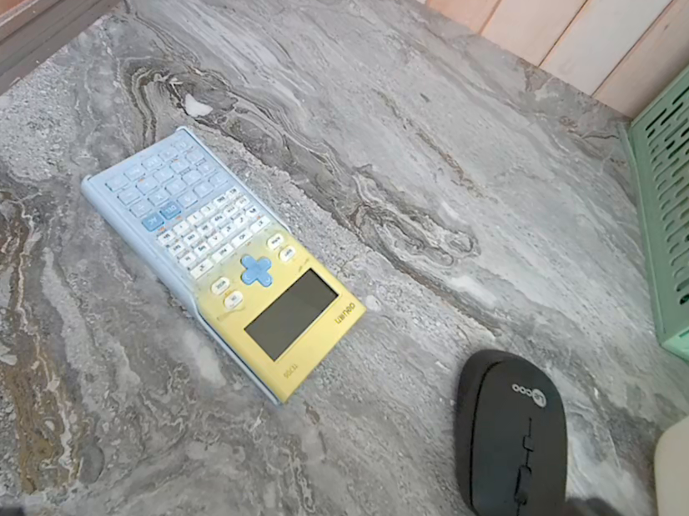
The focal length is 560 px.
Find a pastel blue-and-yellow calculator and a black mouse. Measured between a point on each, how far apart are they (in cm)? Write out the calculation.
Pastel blue-and-yellow calculator: pixel (265, 298), depth ~ 30.8 cm
Black mouse: pixel (510, 433), depth ~ 29.0 cm
Difference across the image ~ 14.2 cm
Depth difference = 30.8 - 29.0 = 1.8 cm
Distance = sqrt(difference across the image**2 + depth difference**2) = sqrt(14.2**2 + 1.8**2) = 14.3 cm
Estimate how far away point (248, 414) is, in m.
0.283
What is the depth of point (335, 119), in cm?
44.0
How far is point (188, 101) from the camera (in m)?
0.401
